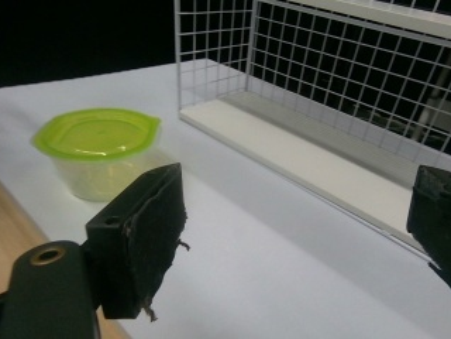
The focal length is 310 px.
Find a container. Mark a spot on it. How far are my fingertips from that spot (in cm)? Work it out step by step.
Where the fingertips would meet: pixel (290, 187), depth ≈ 11.2 cm
Container: pixel (97, 141), depth ≈ 28.6 cm
Forward = object depth − fingertip depth = 28.6 − 11.2 = 17.4 cm
Right of the fingertips ≈ -16.6 cm
Down from the fingertips ≈ -3.2 cm
Total distance = √(forward² + right² + down²) = √(17.4² + (-16.6)² + (-3.2)²) = 24.3 cm
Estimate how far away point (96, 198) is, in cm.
30.0
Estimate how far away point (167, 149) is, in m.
0.400
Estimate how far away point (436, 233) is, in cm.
7.9
